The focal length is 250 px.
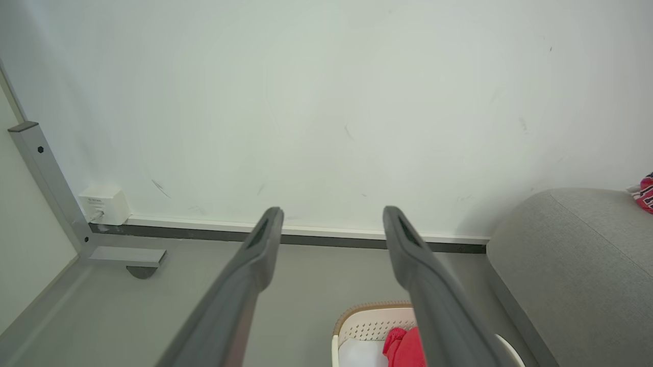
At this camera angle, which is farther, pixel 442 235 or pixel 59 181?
pixel 442 235

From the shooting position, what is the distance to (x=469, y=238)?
0.797m

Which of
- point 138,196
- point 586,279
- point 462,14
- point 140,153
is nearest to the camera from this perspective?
point 586,279

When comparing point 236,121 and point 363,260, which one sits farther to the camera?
point 363,260

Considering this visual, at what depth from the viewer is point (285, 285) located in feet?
2.163

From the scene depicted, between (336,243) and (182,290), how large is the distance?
43.8 centimetres

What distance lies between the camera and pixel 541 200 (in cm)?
55.8

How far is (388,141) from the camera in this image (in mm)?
615

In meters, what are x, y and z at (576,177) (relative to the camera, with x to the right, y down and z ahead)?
(0.720, -0.049, 0.690)

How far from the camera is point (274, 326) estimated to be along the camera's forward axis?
56.5 centimetres

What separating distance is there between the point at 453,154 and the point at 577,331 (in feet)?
1.416

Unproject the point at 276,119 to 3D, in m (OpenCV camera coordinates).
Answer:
(-0.118, -0.173, 0.575)

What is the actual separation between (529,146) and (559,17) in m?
0.290

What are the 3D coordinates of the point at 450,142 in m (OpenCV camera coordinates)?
(0.308, -0.130, 0.621)

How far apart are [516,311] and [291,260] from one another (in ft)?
1.909

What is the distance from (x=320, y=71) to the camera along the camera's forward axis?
524mm

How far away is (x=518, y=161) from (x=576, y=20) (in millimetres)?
327

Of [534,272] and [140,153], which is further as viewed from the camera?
[140,153]

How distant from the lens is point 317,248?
78.0 cm

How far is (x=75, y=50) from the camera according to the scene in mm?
476

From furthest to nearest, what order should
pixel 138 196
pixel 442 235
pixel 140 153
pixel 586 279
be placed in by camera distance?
pixel 442 235
pixel 138 196
pixel 140 153
pixel 586 279

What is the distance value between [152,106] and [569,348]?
97.3 cm

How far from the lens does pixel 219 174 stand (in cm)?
64.7
